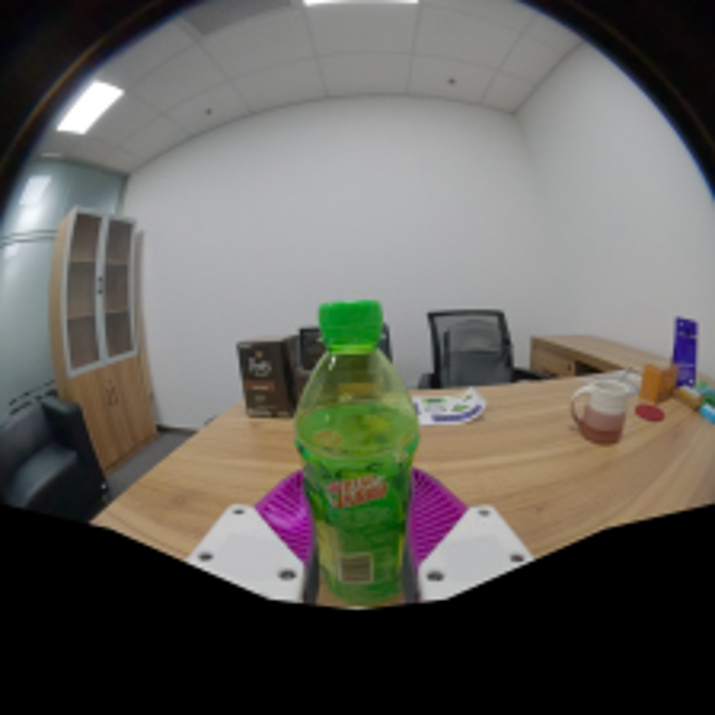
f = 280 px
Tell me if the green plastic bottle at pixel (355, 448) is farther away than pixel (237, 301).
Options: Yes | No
No
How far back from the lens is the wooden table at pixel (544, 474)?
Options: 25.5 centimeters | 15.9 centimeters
25.5 centimeters
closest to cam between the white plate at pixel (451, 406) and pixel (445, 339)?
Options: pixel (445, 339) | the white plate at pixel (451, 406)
the white plate at pixel (451, 406)
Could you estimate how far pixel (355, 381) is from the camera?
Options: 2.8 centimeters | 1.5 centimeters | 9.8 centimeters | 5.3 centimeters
9.8 centimeters
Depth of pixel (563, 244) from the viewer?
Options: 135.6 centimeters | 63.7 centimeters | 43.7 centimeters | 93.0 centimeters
135.6 centimeters
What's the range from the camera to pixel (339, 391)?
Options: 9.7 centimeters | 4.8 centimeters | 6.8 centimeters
9.7 centimeters
